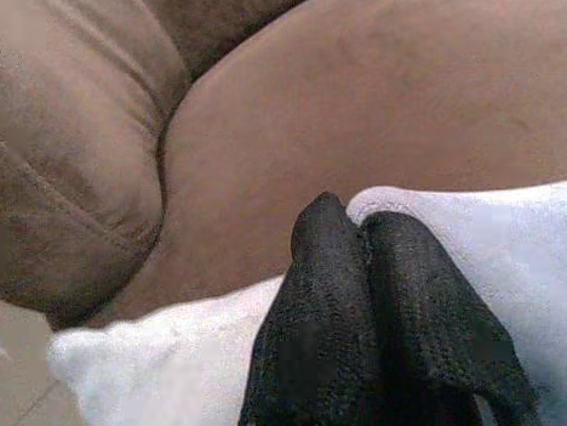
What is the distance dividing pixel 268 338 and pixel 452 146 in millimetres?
344

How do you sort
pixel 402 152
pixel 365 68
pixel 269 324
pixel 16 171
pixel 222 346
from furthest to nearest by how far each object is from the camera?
pixel 365 68
pixel 402 152
pixel 16 171
pixel 222 346
pixel 269 324

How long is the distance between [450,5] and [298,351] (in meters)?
0.535

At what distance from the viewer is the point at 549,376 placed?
3.16 inches

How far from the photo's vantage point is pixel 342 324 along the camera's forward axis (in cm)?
6.3

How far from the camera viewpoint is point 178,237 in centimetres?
43.4

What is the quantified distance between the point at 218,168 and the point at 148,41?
0.166m

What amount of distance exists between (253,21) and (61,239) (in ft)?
1.248

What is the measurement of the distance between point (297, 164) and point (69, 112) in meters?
0.179

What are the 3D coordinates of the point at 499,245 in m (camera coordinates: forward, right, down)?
(0.091, 0.040, 0.006)

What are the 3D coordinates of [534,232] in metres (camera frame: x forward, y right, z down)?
(0.093, 0.049, 0.004)

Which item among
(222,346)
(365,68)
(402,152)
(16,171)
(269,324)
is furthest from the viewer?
(365,68)

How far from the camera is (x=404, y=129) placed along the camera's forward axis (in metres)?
0.403

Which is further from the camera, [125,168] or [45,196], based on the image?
[125,168]

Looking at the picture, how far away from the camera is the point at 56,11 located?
1.378 feet

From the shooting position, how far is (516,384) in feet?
0.195

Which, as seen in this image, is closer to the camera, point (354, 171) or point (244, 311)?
point (244, 311)

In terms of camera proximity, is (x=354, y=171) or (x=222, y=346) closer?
(x=222, y=346)

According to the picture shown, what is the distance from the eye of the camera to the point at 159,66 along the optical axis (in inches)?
21.01

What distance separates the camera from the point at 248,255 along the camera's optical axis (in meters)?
0.390

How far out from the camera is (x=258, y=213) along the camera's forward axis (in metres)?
0.409

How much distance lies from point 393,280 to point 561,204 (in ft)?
0.175

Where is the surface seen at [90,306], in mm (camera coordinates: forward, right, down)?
(419, -155, 75)
